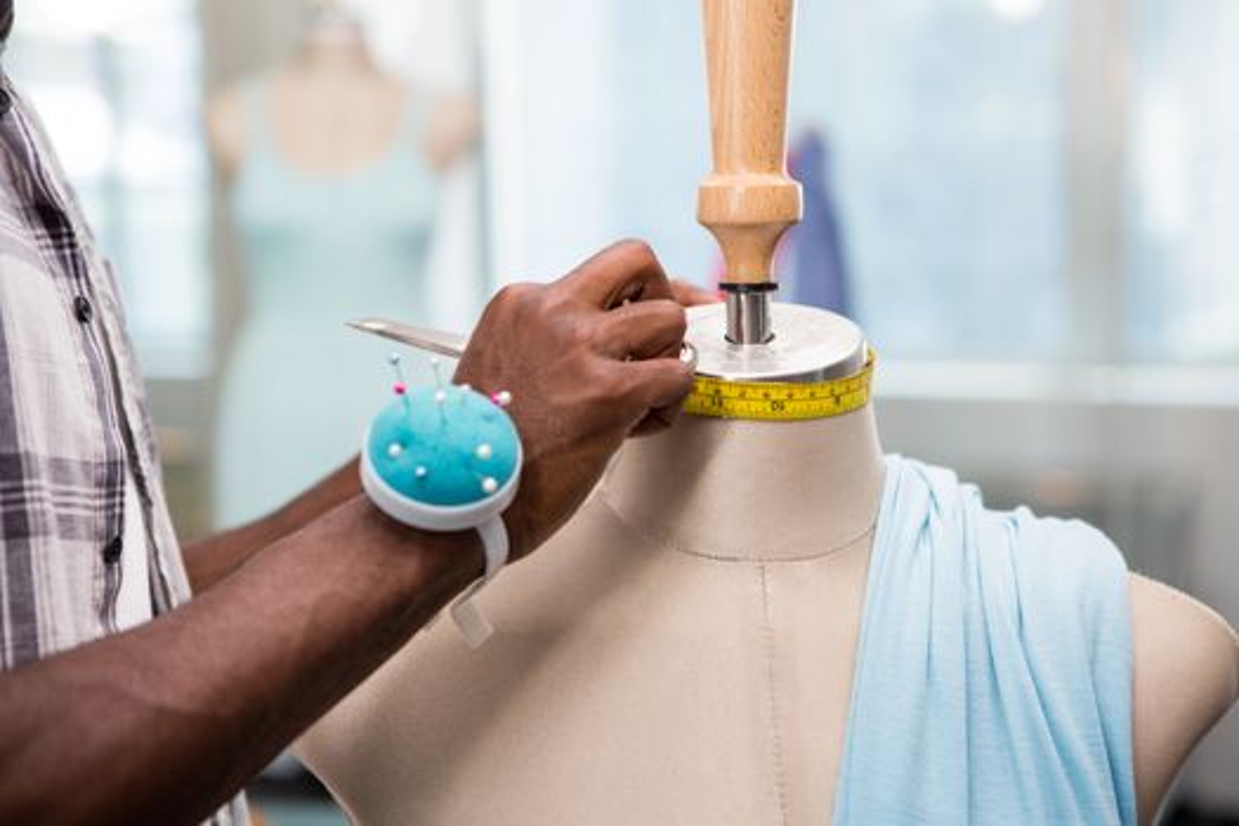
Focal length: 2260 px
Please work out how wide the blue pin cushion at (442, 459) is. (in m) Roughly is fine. 0.07 m
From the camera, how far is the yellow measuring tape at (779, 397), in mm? 1025 mm
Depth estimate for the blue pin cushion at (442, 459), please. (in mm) 935 mm
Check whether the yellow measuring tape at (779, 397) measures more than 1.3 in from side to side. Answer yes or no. No
